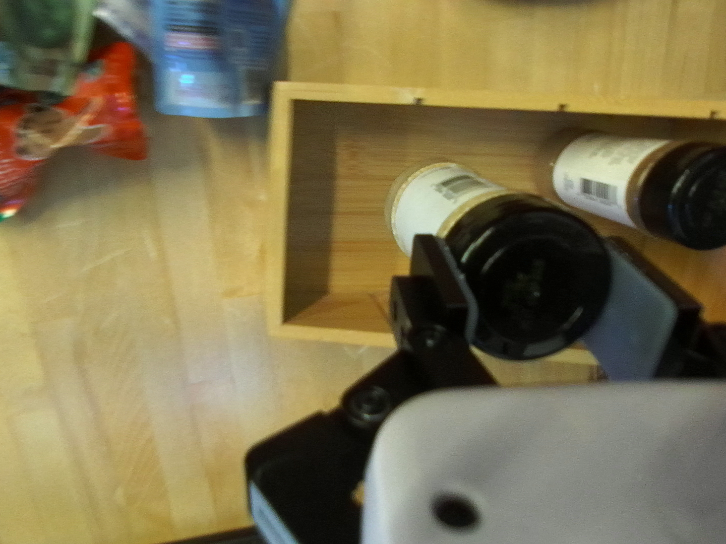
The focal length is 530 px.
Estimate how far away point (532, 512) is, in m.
0.07
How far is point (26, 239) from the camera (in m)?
0.30
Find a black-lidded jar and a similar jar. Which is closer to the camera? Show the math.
Black-lidded jar: pixel (528, 252), depth ≈ 14.2 cm
Similar jar: pixel (679, 188), depth ≈ 21.9 cm
Comparison: 14.2 < 21.9
Closer to the camera: black-lidded jar
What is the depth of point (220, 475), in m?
0.36
